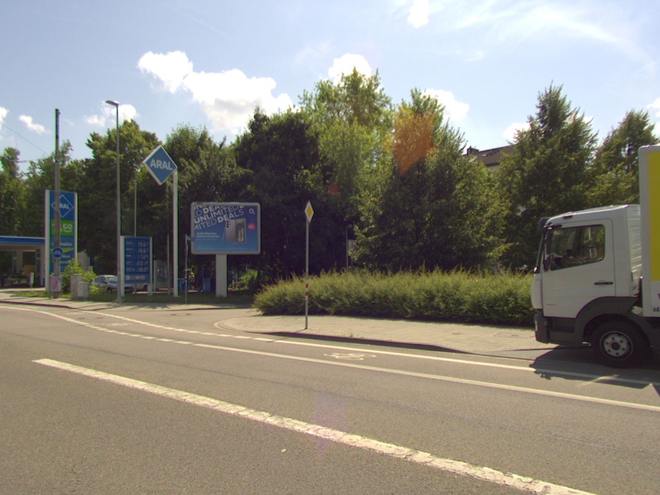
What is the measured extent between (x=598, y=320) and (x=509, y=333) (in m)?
3.38

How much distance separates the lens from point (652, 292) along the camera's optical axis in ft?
26.9

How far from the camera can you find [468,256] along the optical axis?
21.1 metres

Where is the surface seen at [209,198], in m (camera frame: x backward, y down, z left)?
(-30.31, -2.75, 7.02)

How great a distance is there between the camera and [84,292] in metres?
28.2

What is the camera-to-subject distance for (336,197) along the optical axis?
3285 cm

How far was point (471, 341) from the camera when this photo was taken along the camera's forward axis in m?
11.4

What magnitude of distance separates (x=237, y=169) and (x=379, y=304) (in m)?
16.8

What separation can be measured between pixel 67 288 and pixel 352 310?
75.9ft

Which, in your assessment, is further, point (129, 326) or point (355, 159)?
point (355, 159)

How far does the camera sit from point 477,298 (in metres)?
14.3

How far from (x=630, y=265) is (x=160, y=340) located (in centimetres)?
955

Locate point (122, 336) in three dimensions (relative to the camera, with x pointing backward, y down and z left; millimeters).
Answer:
(-12568, 2108, 5069)

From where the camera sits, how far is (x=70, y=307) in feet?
81.8

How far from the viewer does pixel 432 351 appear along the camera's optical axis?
415 inches

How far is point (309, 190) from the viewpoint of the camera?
30803mm

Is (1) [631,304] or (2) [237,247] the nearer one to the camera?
(1) [631,304]

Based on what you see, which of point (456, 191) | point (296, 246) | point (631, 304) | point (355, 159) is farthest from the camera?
point (296, 246)

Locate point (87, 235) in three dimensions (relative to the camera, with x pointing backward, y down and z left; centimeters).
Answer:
(-4997, -112, 2348)

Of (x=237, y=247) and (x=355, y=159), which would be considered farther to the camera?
(x=355, y=159)

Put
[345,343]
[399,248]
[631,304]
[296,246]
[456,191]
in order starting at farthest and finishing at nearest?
[296,246]
[456,191]
[399,248]
[345,343]
[631,304]

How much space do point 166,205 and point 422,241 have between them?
19.1 meters

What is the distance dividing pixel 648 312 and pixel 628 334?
0.53m
